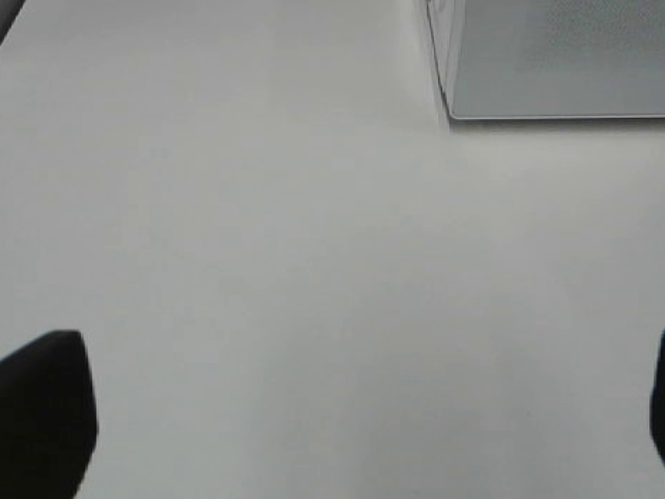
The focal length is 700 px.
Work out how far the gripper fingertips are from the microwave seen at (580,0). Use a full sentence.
The distance from the fingertips to the microwave seen at (580,0) is 0.382 meters.
